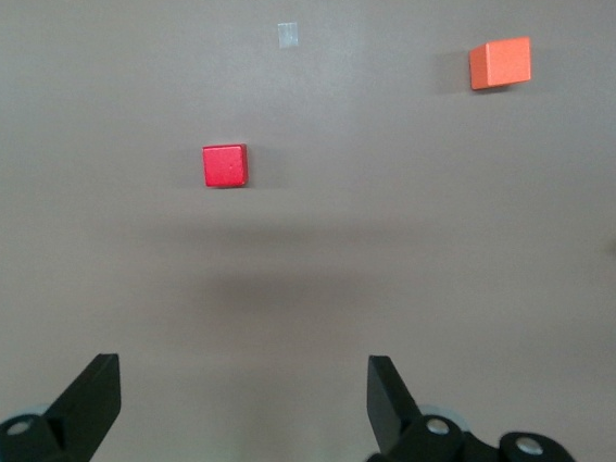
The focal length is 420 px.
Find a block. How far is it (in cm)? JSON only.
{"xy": [501, 62], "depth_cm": 48.0}
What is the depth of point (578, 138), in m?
0.538
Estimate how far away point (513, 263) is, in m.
0.569
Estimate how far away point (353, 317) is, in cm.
59.2
